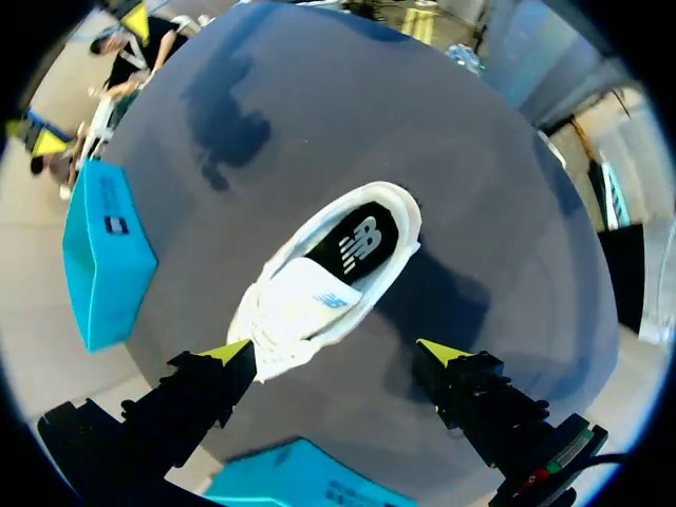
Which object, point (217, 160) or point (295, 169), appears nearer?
point (295, 169)

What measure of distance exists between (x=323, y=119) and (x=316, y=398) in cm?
39.8

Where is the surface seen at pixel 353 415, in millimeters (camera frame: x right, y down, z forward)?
(26, 232, 270)

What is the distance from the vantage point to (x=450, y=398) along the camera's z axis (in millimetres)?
63

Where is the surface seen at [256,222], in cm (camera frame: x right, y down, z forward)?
(-10.8, -4.9, 28.7)

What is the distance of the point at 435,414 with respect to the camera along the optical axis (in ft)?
0.82

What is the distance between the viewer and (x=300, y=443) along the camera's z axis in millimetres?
276

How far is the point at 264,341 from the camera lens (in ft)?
0.62

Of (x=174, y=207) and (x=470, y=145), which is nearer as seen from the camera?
(x=470, y=145)

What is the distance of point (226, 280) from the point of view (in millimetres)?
296

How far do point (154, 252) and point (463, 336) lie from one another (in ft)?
1.75

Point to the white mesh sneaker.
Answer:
(329, 280)

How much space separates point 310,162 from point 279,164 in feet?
0.14

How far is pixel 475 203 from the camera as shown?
0.24m

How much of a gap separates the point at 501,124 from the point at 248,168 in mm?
395

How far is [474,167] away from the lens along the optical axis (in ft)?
0.78

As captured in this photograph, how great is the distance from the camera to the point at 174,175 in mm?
315
